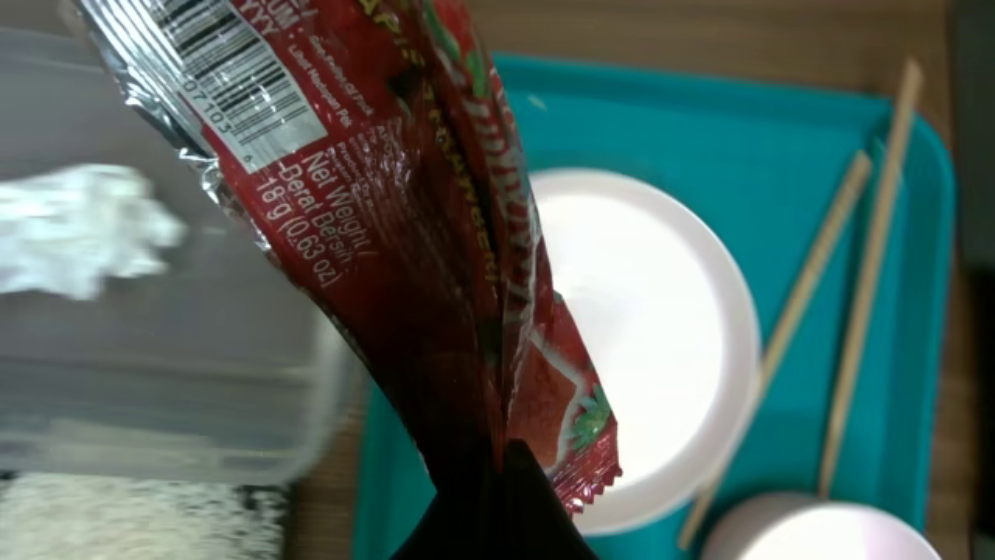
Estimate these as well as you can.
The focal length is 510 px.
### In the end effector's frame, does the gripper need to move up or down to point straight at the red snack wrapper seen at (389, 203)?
The gripper should go up.

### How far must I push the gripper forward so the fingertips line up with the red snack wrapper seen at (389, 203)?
Around 0.5 in forward.

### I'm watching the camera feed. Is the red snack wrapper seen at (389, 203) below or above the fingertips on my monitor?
The red snack wrapper seen at (389, 203) appears above the fingertips in the image.

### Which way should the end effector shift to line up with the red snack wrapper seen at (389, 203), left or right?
From what I can see, left.

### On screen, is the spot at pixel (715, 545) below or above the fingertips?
In the photo, the spot at pixel (715, 545) is below the fingertips.

